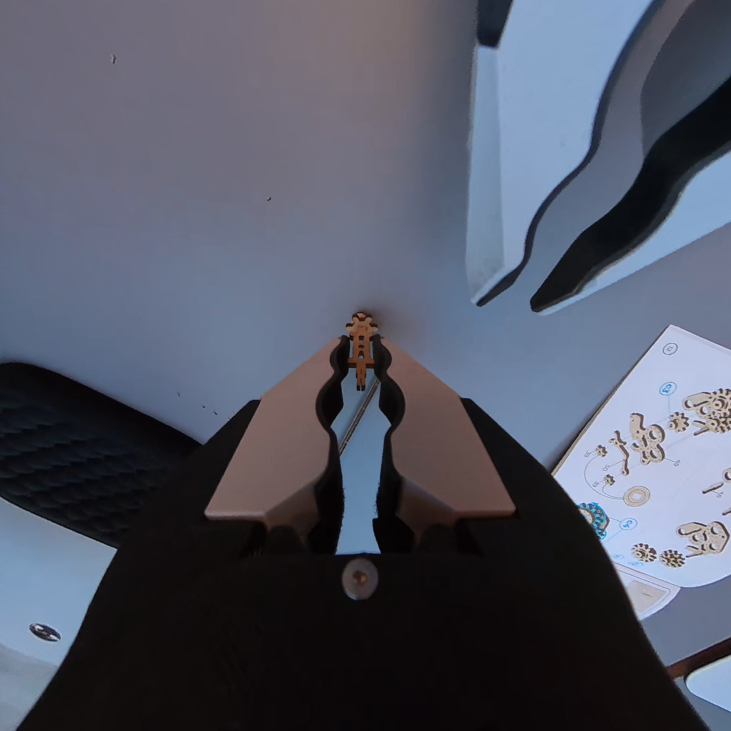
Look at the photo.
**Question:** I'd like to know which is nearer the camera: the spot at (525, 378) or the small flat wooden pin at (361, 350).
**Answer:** the small flat wooden pin at (361, 350)

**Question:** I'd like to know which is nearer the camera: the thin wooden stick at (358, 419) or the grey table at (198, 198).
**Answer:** the grey table

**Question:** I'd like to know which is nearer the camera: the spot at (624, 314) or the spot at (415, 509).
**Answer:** the spot at (415, 509)

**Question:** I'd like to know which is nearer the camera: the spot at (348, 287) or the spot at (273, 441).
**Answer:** the spot at (273, 441)

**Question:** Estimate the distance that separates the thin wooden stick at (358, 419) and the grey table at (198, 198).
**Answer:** 145mm

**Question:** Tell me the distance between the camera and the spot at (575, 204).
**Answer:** 137mm

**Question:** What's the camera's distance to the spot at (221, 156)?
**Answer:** 143mm

